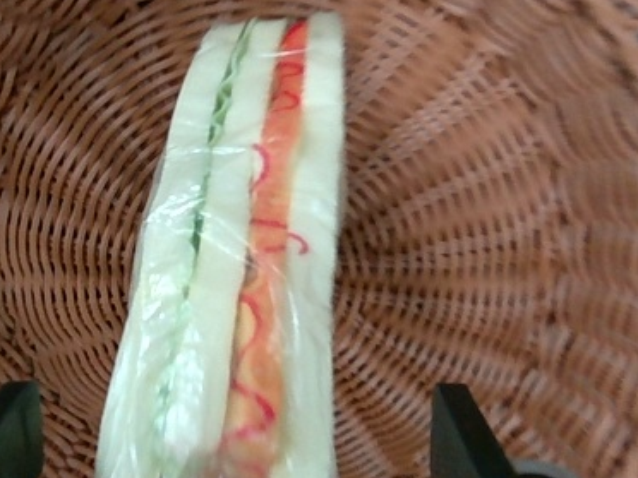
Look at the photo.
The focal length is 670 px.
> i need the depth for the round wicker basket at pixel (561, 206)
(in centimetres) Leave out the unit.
24.0
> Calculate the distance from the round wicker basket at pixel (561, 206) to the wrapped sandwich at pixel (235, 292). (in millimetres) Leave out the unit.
135
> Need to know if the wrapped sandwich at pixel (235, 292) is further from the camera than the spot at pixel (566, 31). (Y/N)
N
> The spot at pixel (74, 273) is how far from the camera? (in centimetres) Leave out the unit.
25.9
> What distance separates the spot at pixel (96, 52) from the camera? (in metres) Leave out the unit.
0.235
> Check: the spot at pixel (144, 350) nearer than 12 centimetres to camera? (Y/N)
N
